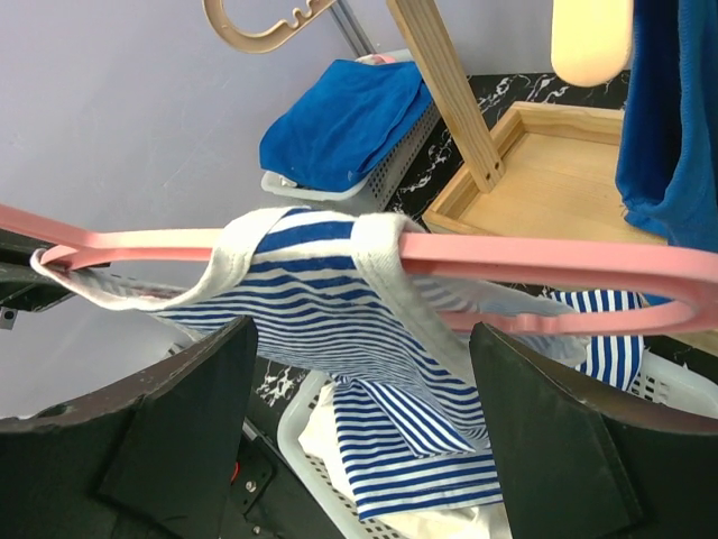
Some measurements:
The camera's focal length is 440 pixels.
The white basket near (664, 382) — how far ahead of the fingertips along the approach axis? Round it. 7cm
I need to center on the white basket near (664, 382). Shift left or right? right
